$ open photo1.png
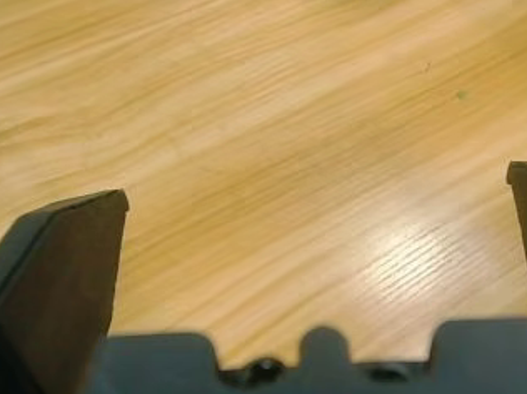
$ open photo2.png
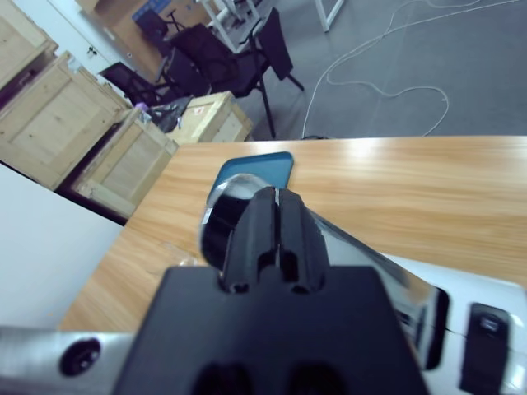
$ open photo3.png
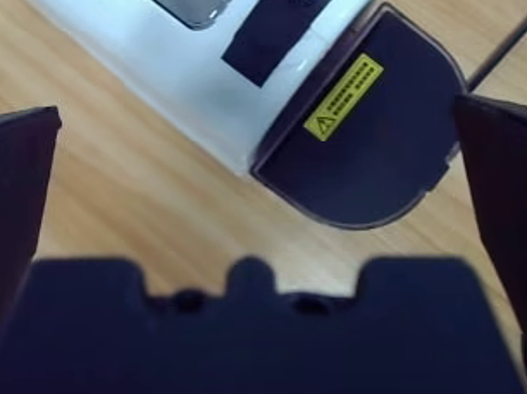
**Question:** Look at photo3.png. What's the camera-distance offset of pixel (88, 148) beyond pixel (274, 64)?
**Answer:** 0.218 m

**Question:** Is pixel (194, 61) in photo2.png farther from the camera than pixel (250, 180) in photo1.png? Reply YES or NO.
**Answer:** YES

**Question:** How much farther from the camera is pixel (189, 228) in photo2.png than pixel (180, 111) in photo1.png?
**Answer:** 0.329 m

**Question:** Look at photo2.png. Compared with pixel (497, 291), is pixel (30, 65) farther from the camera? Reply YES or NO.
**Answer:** YES

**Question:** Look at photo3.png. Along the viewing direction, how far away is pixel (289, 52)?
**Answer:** 0.183 m

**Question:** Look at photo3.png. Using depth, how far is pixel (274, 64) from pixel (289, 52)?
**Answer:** 0.007 m

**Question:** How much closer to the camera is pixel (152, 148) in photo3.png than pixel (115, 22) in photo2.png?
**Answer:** 2.746 m

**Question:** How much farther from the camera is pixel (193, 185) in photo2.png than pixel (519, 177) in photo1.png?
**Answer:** 0.653 m

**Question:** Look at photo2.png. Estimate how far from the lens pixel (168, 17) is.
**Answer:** 3.547 m

